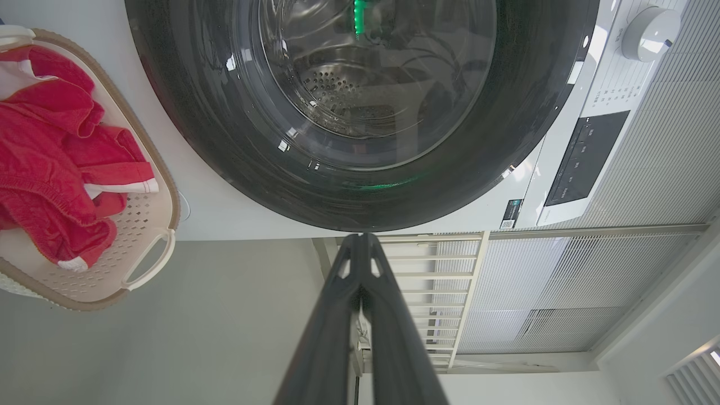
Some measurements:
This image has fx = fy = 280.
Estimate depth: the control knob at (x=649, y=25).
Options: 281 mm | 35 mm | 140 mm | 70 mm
281 mm
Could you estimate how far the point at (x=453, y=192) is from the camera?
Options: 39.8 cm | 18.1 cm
39.8 cm
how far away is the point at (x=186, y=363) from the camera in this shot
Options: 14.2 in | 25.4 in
25.4 in
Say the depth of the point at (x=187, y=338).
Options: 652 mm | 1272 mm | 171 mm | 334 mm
652 mm
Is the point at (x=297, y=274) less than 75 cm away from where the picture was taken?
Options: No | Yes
No
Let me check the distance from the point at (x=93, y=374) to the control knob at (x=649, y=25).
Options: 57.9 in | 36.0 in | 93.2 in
36.0 in
